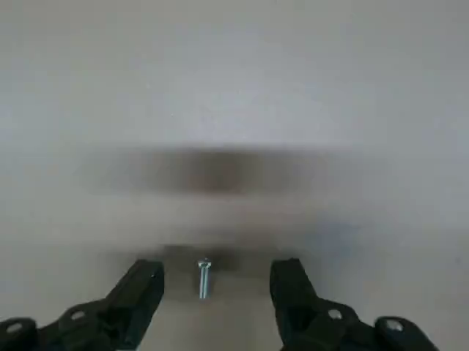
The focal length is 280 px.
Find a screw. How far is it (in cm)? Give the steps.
Pixel: (204, 278)
Edges: (204, 259), (204, 299)
Apparent span = 299 - 259 = 40 px
Real span ~ 2.8 cm
Distance = focal length * real span / apparent span = 280 * 2.8 / 40 = 19.6 cm
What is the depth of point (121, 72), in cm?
18.0
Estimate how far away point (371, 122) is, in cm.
18.3
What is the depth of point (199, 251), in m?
0.192
